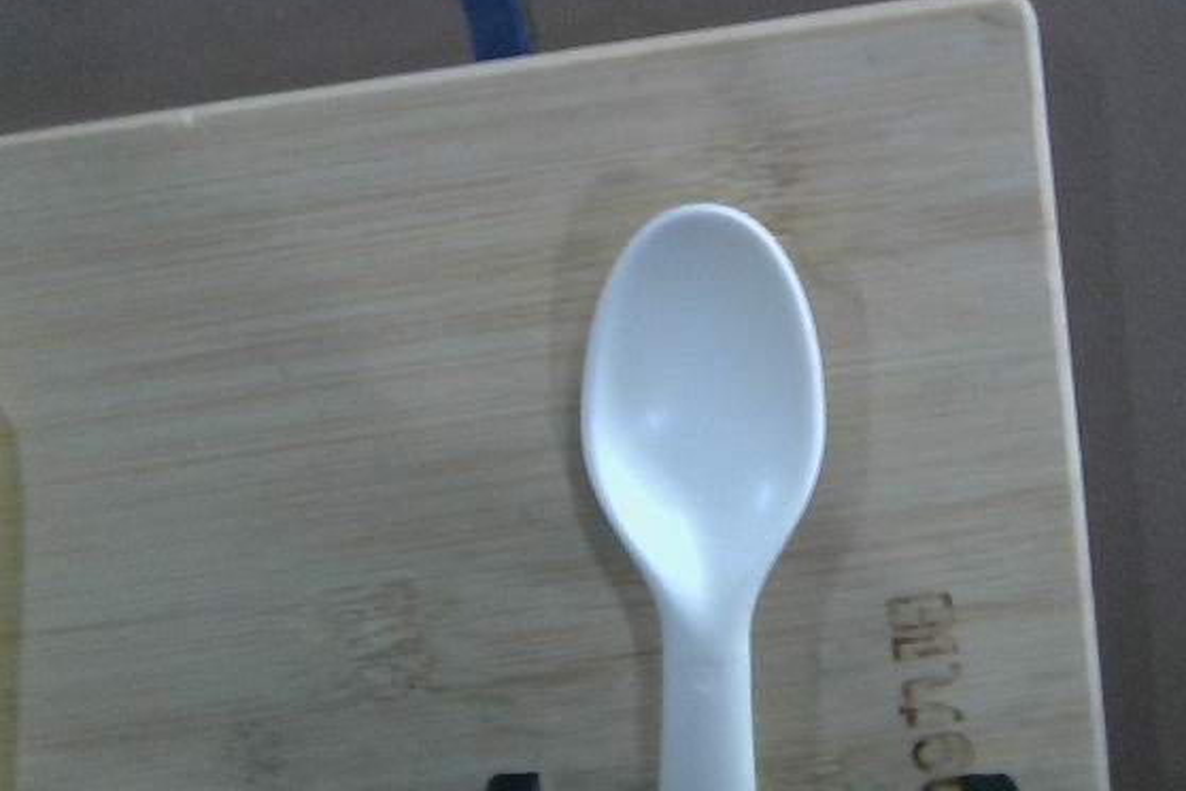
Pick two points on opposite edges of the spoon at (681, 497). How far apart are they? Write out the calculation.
Physical size: about 3.0 cm
Opposite edges: (596, 497), (810, 497)
Size in the image = 810 - 596 = 214 px
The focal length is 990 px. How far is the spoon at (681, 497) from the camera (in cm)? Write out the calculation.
Depth = focal length * physical size / size in the image = 990 * 3.0 / 214 = 13.9 cm
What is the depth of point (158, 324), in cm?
14.2
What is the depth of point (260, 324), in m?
0.142
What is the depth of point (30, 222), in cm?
14.0
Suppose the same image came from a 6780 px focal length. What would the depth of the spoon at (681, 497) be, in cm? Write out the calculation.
Depth = focal length * physical size / size in the image = 6780 * 3.0 / 214 = 95.0 cm
